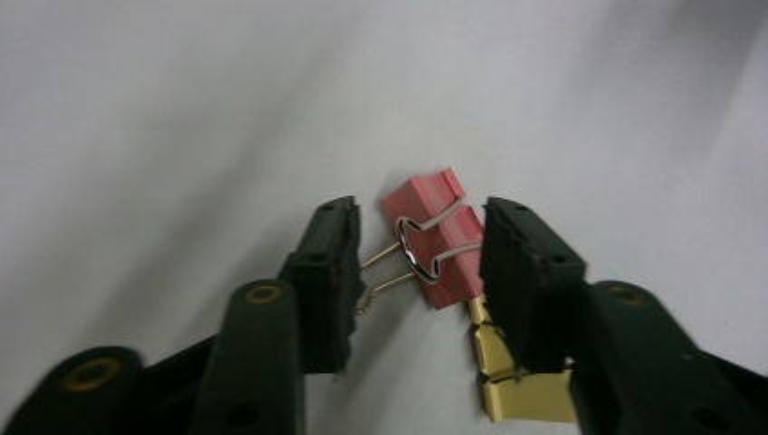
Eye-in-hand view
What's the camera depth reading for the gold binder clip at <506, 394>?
12.3 centimetres
